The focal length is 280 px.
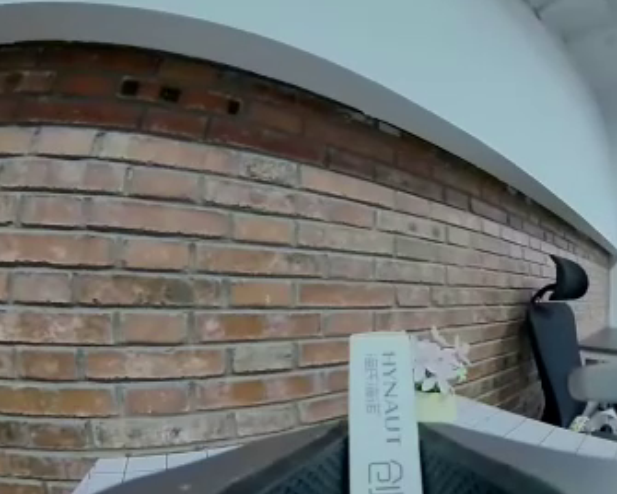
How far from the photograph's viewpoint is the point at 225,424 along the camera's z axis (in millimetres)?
445

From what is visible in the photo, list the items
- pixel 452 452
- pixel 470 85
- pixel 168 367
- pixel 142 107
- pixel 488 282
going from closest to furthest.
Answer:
1. pixel 452 452
2. pixel 168 367
3. pixel 142 107
4. pixel 470 85
5. pixel 488 282

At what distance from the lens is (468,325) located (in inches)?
27.87

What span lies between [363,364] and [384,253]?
556 millimetres

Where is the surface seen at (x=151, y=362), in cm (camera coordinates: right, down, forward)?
(-26.6, 18.0, 42.5)

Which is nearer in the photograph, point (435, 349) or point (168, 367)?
point (168, 367)

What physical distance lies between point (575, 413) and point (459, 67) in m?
1.314

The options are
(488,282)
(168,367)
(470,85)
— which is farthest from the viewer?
(488,282)

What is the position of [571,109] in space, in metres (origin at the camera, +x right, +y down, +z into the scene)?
(1.486, -0.898, 1.133)

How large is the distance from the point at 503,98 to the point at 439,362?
0.857 metres

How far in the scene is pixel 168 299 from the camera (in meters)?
0.453

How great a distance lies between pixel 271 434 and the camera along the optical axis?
18.49 inches

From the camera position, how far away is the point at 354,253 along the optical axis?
596 millimetres

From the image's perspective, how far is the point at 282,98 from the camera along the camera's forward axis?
58.1cm

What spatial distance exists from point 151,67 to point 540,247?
1.441m

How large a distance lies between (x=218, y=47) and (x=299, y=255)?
406 mm

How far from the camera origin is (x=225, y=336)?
18.73 inches

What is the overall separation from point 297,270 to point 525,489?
1.677ft

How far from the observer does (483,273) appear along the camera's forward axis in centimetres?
76.6

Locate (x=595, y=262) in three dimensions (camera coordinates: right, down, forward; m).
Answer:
(2.072, 0.043, 1.370)

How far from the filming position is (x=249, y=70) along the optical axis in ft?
1.679

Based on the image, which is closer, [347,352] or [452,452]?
[452,452]

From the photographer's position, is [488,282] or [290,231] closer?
[290,231]
